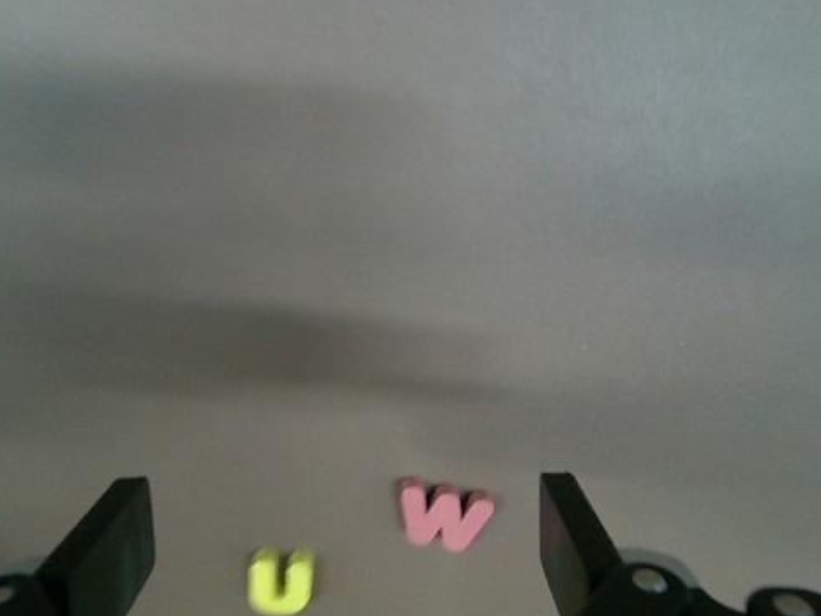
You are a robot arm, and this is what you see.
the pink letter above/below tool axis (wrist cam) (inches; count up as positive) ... -2.2
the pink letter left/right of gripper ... right
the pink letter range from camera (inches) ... 9.9
